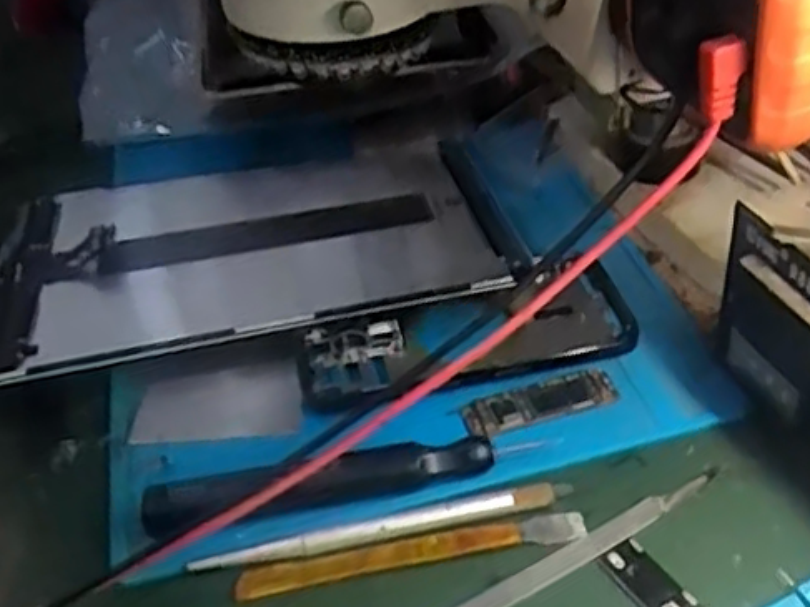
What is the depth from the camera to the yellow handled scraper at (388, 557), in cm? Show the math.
Edges: (234, 586), (584, 523)
Real span across the line of sight ≈ 12.4 cm
Span in pixels = √((584 − 234)² + (586 − 523)²) = 356 px
Focal length ≈ 940 px
Distance = focal length × real span ÷ span in pixels = 940 × 12.4 ÷ 356 = 32.7 cm
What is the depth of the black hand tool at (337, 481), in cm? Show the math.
Edges: (140, 514), (493, 448)
Real span across the line of sight ≈ 13.1 cm
Span in pixels = √((493 − 140)² + (514 − 448)²) = 359 px
Distance = focal length × real span ÷ span in pixels = 940 × 13.1 ÷ 359 = 34.3 cm
